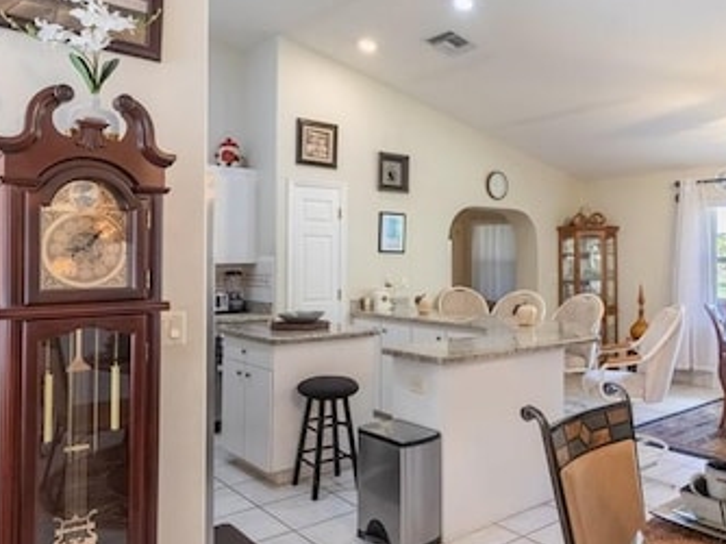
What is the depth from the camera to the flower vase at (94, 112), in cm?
180.8
